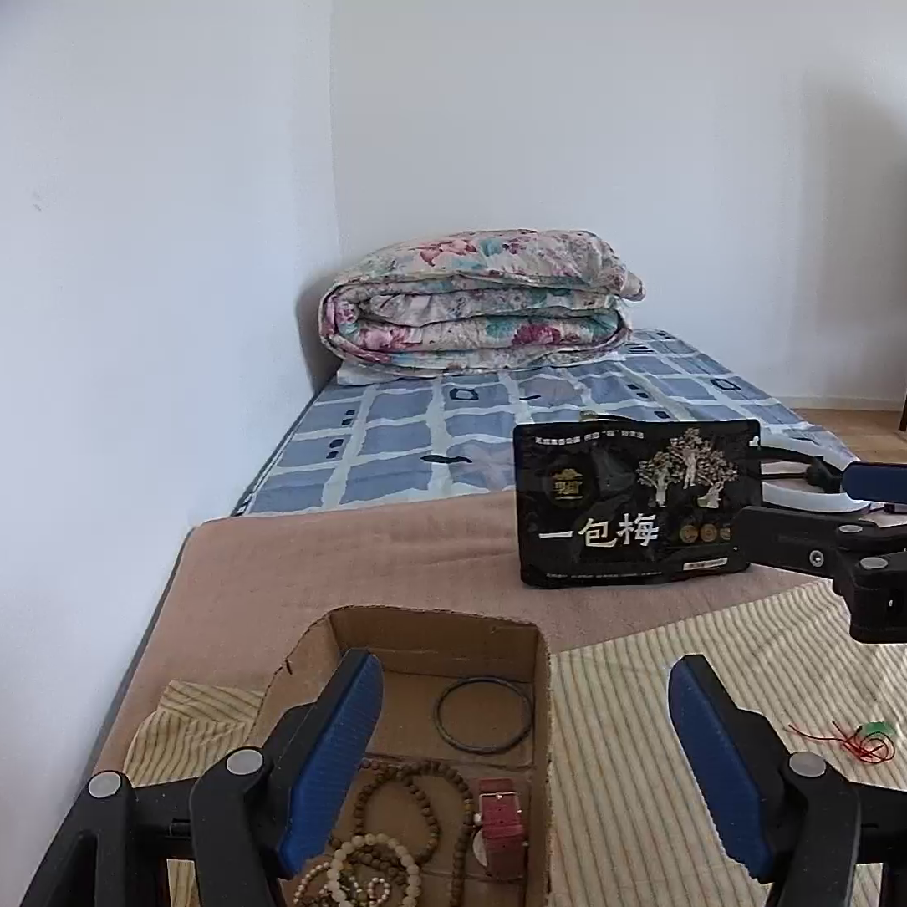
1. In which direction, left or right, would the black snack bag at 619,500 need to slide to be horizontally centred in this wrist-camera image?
left
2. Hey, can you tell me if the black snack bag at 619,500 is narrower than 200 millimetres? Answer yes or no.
yes
